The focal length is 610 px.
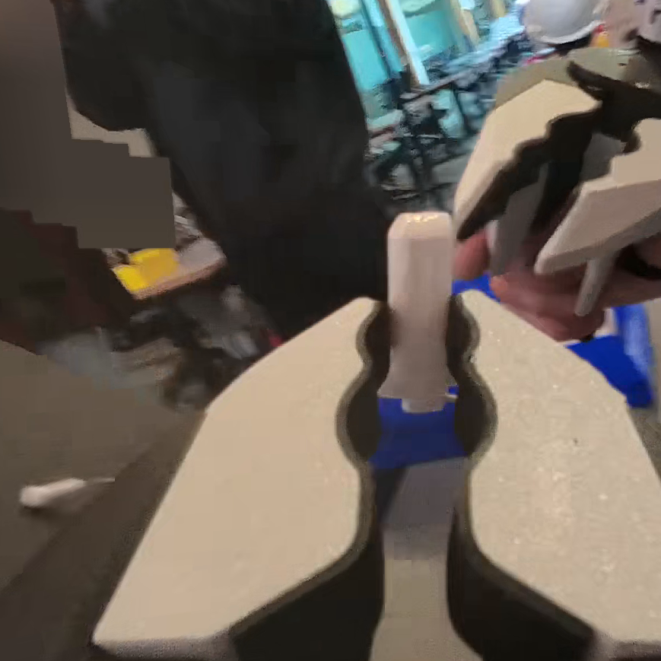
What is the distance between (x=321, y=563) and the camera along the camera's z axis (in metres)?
0.07

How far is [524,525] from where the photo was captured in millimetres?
71

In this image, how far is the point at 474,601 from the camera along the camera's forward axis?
0.07m

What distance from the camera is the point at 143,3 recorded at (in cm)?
92.5

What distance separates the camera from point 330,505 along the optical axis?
0.255 ft
